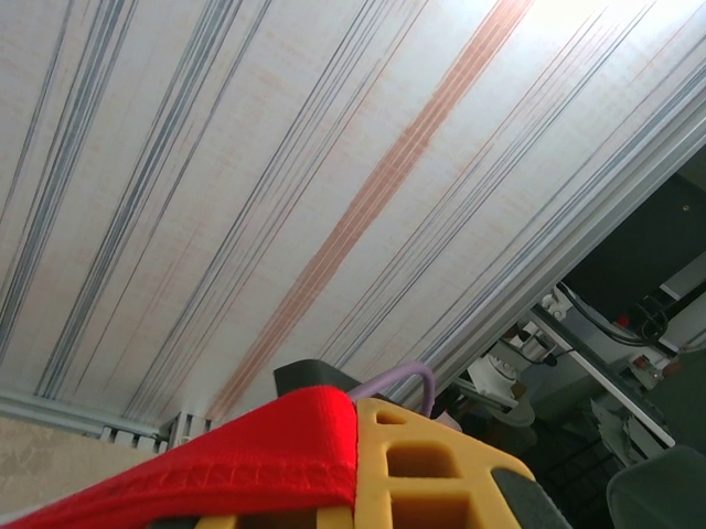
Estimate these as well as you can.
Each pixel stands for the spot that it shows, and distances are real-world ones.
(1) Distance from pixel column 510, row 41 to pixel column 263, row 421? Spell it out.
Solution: forty-six centimetres
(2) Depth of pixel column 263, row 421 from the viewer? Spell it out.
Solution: eight centimetres
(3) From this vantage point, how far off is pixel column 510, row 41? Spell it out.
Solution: forty-three centimetres
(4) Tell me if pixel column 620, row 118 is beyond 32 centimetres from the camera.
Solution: yep
